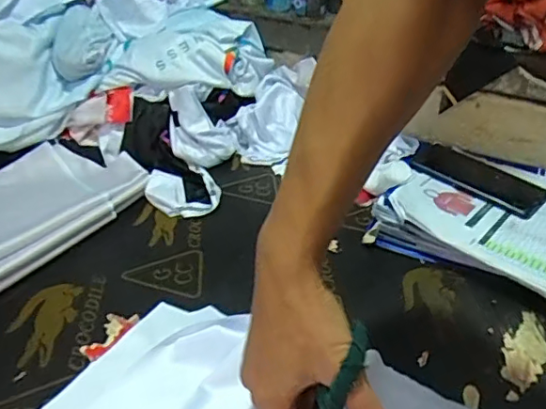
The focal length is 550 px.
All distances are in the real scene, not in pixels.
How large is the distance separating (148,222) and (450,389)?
396 mm

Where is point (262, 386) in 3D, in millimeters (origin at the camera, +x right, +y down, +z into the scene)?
(-7, 124, 371)

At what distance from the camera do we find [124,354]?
497 millimetres

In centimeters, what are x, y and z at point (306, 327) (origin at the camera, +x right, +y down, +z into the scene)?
(2.2, 7.9, 35.2)

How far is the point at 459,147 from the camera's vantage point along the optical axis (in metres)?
0.798

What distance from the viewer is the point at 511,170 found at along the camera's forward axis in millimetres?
745

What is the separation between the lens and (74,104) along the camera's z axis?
2.528ft

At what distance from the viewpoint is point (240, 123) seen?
82.2cm

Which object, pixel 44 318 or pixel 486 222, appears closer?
pixel 44 318

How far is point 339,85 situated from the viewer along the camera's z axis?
13.88 inches

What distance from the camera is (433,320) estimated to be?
1.817 ft

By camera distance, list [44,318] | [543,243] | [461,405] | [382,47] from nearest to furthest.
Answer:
[382,47] < [461,405] < [44,318] < [543,243]

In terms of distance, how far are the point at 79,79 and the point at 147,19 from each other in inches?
5.85

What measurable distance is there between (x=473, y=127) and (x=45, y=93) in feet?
1.944

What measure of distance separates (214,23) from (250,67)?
3.18 inches

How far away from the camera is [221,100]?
0.806 m

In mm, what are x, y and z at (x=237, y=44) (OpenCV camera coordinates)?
(-52, -235, 815)

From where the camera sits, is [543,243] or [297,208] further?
[543,243]

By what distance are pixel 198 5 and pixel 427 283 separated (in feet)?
1.803

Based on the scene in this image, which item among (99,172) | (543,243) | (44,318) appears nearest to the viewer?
(44,318)

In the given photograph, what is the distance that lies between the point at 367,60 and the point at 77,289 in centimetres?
39.1

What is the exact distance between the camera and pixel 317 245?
0.358 m
